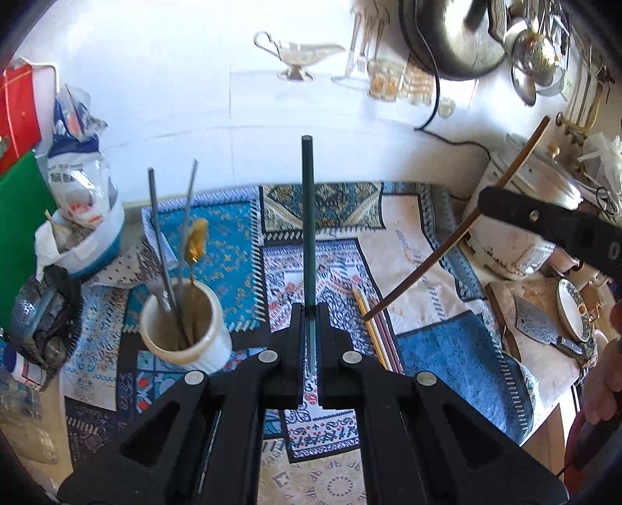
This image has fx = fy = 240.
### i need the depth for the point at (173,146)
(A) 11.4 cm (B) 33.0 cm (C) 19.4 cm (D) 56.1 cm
B

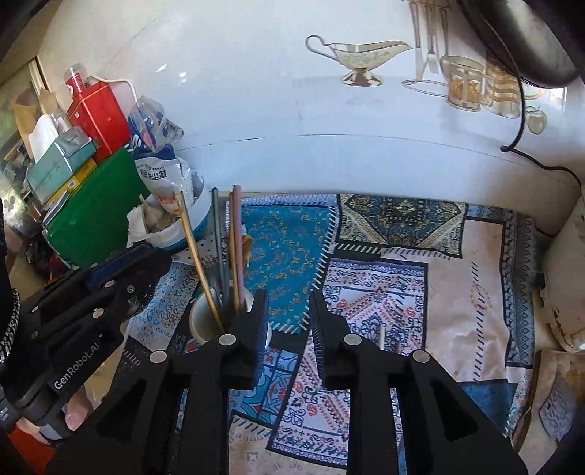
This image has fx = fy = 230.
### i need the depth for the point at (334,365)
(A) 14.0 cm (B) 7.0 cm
B

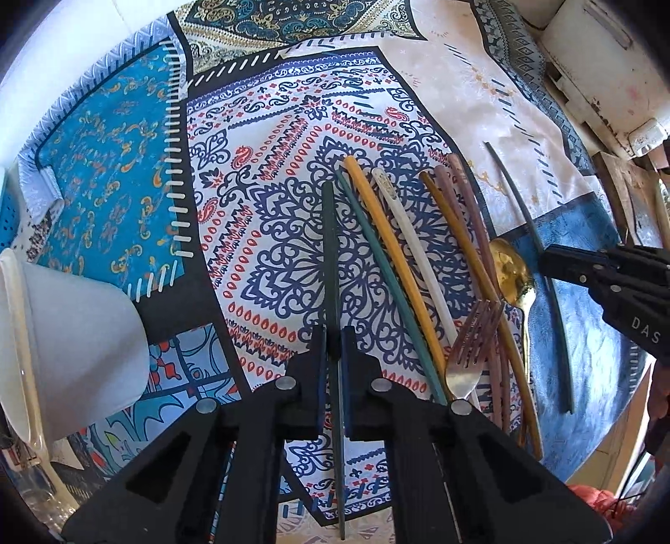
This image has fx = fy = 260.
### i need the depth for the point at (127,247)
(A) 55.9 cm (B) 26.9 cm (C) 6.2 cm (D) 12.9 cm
D

